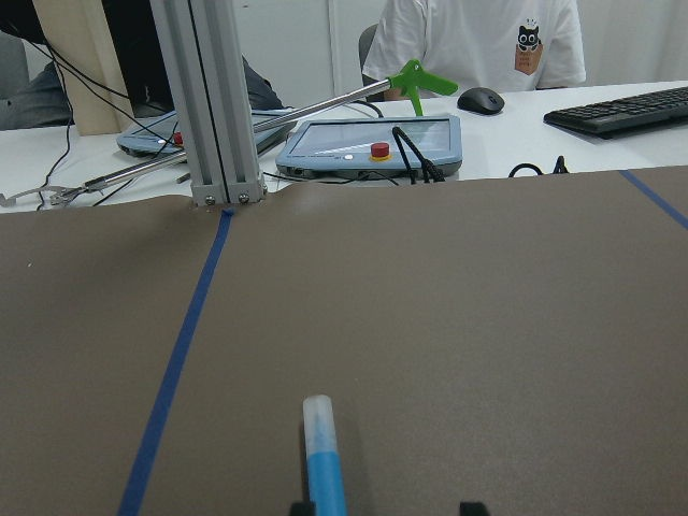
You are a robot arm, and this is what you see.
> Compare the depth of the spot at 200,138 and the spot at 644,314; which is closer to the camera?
spot at 644,314
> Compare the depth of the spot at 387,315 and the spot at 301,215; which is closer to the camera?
spot at 387,315
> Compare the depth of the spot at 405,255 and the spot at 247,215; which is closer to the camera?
spot at 405,255
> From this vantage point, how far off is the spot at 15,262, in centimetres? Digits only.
43.4
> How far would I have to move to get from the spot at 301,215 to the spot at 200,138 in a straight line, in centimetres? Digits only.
11.7
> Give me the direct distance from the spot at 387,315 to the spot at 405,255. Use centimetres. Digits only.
7.8
